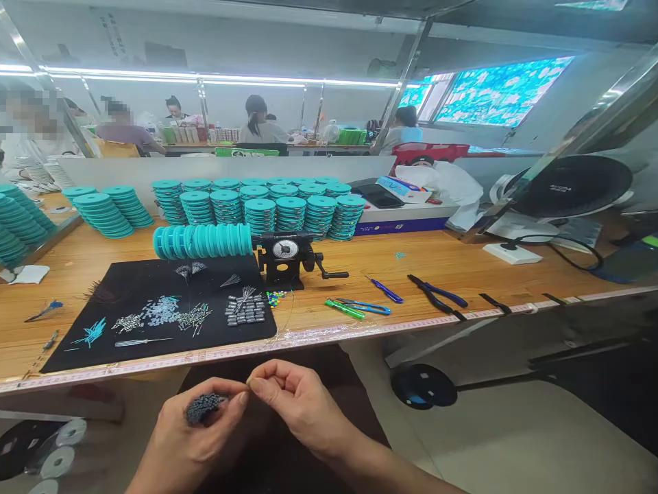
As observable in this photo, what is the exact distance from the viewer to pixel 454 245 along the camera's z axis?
803 mm

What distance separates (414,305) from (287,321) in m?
0.275

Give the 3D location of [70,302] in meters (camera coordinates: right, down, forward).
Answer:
(-0.502, 0.150, 0.311)

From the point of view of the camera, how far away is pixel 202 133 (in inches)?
76.95

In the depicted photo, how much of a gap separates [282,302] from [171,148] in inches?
94.01

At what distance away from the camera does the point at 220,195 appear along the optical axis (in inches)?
21.53

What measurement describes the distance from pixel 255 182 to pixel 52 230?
63.6 centimetres

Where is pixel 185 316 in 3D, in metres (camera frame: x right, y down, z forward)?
(-0.265, 0.176, 0.353)

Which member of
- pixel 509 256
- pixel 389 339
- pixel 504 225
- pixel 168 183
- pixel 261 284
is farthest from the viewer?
pixel 389 339

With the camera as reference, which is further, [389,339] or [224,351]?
[389,339]

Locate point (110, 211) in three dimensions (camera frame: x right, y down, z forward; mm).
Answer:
(-596, -133, 461)

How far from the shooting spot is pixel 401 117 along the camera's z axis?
244.5 centimetres

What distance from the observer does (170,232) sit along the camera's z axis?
30.4 cm

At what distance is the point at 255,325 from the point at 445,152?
1380 mm

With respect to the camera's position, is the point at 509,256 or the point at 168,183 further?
the point at 509,256

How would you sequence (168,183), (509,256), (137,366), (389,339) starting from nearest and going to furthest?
(137,366)
(168,183)
(509,256)
(389,339)

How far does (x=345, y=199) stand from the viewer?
24.66 inches

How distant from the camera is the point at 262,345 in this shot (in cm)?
35.3

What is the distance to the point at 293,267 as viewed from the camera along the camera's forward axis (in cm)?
46.6

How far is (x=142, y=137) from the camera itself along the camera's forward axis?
135.4 centimetres

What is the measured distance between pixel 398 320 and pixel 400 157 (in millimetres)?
1128

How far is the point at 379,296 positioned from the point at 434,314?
0.105m
